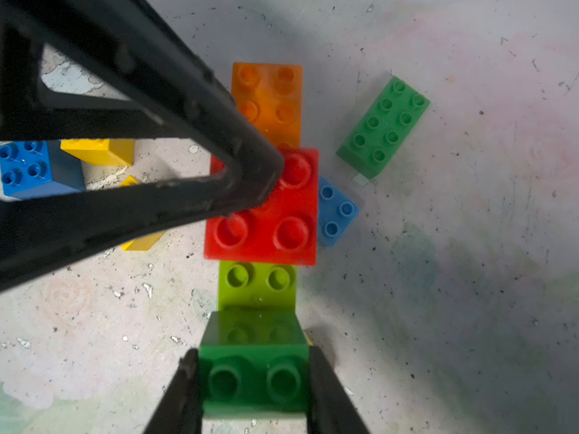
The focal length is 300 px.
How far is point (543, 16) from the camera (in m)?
0.251
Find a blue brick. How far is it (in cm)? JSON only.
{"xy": [40, 172], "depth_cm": 19.2}
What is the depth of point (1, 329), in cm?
21.4
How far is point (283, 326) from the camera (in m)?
0.095
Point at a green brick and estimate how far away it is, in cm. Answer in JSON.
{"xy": [367, 150], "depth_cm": 21.2}
